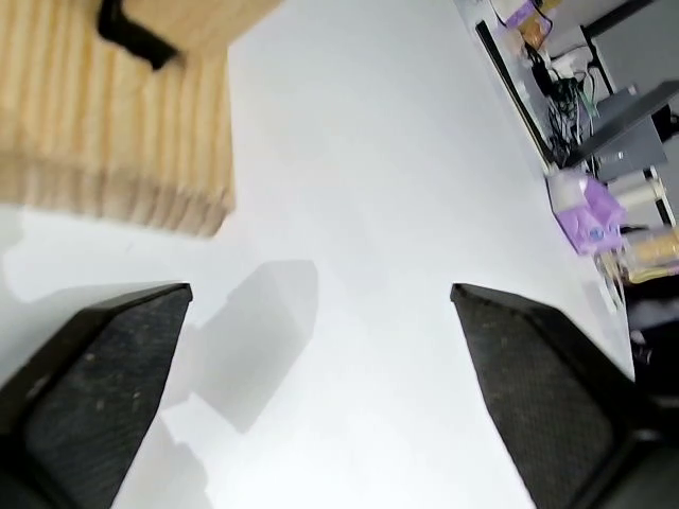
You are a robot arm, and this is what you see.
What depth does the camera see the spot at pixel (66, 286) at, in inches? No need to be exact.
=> 4 inches.
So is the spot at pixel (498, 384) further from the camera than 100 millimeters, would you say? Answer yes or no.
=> No.
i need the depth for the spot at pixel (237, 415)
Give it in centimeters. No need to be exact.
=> 11 centimeters.
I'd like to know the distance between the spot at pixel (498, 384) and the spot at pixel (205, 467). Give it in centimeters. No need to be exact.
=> 9 centimeters.
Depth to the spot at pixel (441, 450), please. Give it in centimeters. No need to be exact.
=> 17 centimeters.
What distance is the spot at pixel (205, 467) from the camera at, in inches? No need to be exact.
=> 4 inches.
